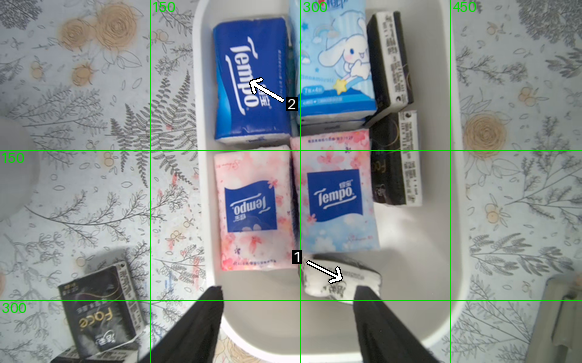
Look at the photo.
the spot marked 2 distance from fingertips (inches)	4.6
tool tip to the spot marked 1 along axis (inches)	1.0
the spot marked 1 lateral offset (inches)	right 1.2
